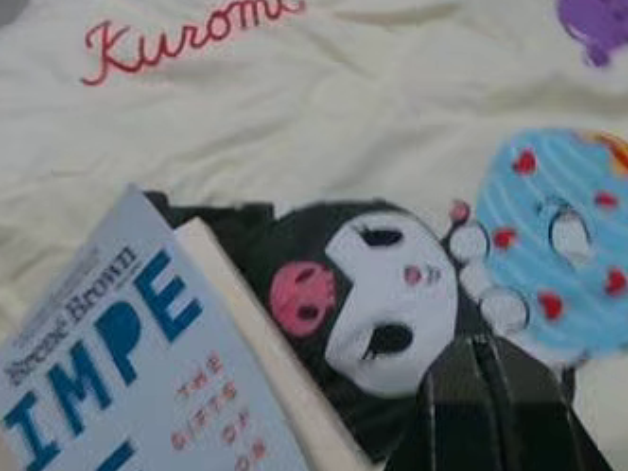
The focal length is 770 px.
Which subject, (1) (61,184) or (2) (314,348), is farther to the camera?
(1) (61,184)

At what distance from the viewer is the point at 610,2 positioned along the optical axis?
0.47m

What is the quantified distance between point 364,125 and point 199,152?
93 mm

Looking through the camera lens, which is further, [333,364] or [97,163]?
[97,163]

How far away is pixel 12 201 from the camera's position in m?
0.46

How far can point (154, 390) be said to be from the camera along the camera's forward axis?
0.37 meters

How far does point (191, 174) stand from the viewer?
17.58 inches

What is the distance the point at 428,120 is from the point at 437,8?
92 millimetres

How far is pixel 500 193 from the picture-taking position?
40.3 cm

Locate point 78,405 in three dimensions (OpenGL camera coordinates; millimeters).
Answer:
(-111, -82, -390)

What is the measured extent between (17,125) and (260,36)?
0.15 m

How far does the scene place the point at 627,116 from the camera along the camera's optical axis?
0.42 metres

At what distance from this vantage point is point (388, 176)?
0.42 meters

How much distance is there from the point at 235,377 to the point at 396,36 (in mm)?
243

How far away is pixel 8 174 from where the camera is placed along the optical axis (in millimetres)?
469

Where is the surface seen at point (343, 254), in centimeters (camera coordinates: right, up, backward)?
(1.6, -1.0, -39.7)

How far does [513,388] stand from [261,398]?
25.0cm

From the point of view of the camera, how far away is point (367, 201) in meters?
0.41

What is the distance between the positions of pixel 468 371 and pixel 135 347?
304mm

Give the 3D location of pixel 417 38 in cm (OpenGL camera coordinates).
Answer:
(6.3, 11.9, -47.7)
